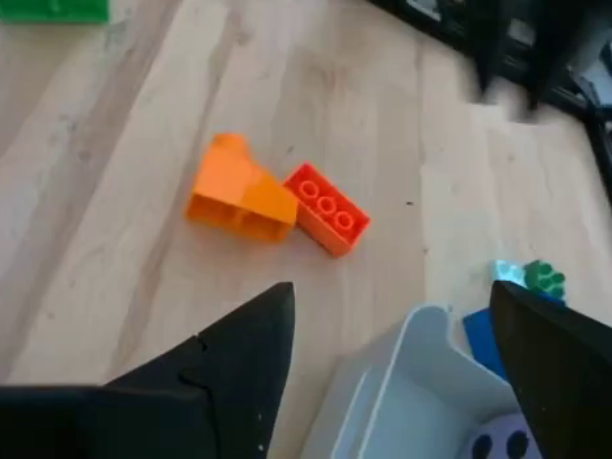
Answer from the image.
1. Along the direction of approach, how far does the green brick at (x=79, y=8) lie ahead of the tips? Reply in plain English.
For the fingertips to be even with the green brick at (x=79, y=8), the arm must advance 21.7 cm.
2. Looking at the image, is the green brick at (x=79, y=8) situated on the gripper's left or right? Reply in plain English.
For alignment with the green brick at (x=79, y=8), the direction of travel is left.
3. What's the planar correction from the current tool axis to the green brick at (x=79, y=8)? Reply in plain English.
To line the gripper up with the green brick at (x=79, y=8) in its own frame, it should move 19.3 cm left and 9.2 cm up.
